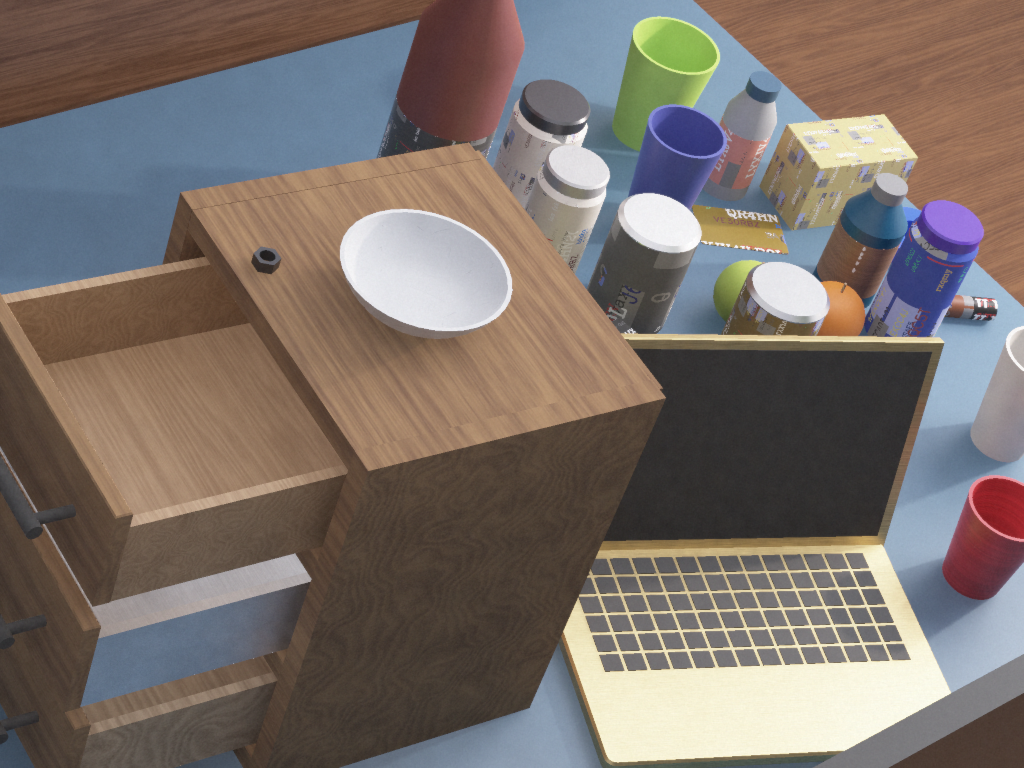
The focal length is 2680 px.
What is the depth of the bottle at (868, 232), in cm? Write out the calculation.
Physical size: about 10.9 cm
Edges: (843, 283), (896, 176)
Size in pixels = sqrt((896 - 843)^2 + (283 - 176)^2) = 119 px
Distance from the camera = focal length * physical size / size in pixels = 2680 * 10.9 / 119 = 245.5 cm
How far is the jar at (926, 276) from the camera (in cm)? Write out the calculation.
Physical size: about 6.0 cm
Edges: (894, 260), (956, 291)
Size in pixels = sqrt((956 - 894)^2 + (291 - 260)^2) = 69 px
Distance from the camera = focal length * physical size / size in pixels = 2680 * 6.0 / 69 = 233.0 cm
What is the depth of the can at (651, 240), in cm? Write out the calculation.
Physical size: about 11.1 cm
Edges: (619, 317), (670, 198)
Size in pixels = sqrt((670 - 619)^2 + (317 - 198)^2) = 129 px
Distance from the camera = focal length * physical size / size in pixels = 2680 * 11.1 / 129 = 230.6 cm
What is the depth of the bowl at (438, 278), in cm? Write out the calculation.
Physical size: about 11.5 cm
Edges: (340, 246), (508, 302)
Size in pixels = sqrt((508 - 340)^2 + (302 - 246)^2) = 177 px
Distance from the camera = focal length * physical size / size in pixels = 2680 * 11.5 / 177 = 174.1 cm
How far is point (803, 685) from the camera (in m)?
2.059
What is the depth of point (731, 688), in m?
2.036
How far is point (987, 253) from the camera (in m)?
4.009
